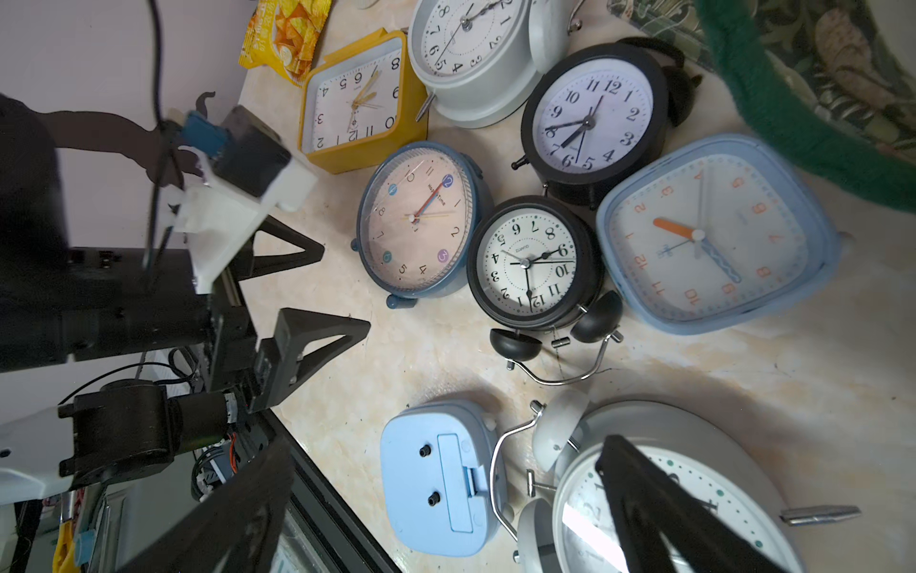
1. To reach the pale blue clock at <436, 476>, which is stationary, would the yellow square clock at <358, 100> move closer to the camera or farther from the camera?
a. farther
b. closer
b
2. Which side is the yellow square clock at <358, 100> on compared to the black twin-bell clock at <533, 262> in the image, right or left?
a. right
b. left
b
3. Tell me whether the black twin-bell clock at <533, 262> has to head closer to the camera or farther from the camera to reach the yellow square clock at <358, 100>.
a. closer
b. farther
b
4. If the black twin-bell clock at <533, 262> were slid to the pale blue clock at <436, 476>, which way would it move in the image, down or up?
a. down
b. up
a
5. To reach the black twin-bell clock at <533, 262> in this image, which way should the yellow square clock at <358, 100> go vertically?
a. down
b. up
a
